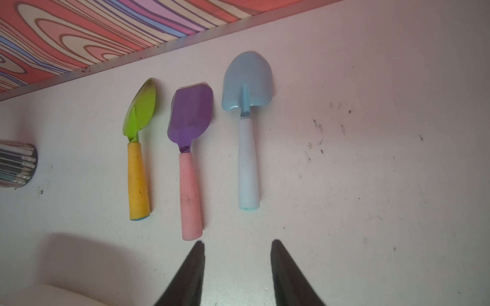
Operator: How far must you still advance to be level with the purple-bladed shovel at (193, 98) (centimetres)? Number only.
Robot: 19.0
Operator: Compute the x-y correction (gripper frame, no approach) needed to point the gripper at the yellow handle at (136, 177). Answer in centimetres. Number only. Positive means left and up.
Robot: [+14.0, -4.8]
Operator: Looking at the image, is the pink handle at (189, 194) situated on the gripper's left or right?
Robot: left
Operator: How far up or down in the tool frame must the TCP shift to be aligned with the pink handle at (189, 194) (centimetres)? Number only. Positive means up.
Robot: -5.1
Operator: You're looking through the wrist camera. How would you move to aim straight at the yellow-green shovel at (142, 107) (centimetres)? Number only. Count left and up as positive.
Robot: [+14.5, +2.9]
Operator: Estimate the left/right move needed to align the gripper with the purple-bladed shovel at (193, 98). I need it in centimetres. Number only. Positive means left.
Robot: +6.5
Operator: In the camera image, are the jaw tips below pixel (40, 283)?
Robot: No.
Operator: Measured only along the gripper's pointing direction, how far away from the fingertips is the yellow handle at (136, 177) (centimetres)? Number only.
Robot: 13.5
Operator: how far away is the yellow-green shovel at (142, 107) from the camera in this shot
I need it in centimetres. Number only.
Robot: 25.9
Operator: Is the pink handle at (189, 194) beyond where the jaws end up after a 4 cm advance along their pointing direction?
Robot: Yes.
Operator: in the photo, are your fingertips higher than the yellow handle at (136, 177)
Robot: No.
